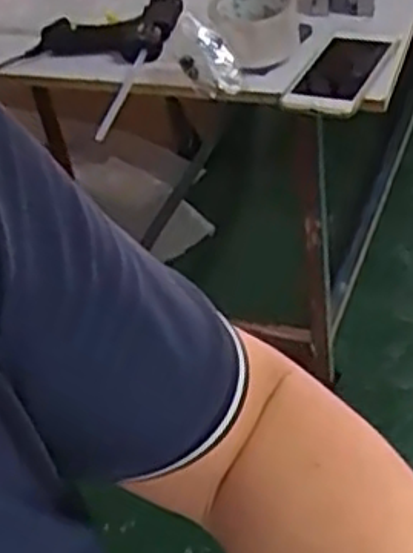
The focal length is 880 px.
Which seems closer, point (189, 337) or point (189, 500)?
point (189, 337)

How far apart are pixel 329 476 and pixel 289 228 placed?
166.4cm

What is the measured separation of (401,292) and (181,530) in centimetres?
58.8

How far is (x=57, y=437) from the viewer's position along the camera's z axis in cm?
30.0

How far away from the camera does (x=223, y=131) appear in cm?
198.9

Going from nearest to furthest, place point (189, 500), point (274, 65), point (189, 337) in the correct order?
point (189, 337) < point (189, 500) < point (274, 65)

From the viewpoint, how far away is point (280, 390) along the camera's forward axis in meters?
0.367

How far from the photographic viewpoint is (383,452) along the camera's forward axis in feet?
1.180

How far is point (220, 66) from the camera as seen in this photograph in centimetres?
88.5

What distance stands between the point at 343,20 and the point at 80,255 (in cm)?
74.0

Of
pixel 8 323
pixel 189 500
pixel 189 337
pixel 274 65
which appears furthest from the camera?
pixel 274 65

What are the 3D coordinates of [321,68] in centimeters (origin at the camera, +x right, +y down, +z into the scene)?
(14.3, -25.7, 108.5)

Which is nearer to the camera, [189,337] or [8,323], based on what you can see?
[8,323]

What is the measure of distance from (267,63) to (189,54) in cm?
8.8

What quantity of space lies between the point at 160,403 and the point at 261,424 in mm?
52

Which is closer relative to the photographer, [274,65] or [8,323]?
[8,323]

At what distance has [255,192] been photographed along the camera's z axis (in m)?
2.006

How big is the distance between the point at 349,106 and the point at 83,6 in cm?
44.5

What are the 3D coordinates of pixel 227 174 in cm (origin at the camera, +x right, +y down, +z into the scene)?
(5.1, -23.6, 204.0)

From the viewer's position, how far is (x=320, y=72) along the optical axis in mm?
1095

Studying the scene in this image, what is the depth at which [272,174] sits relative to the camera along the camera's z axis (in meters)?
1.943

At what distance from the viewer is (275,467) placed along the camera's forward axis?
1.131 ft

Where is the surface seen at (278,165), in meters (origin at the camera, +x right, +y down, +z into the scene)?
(0.158, -0.242, 1.912)
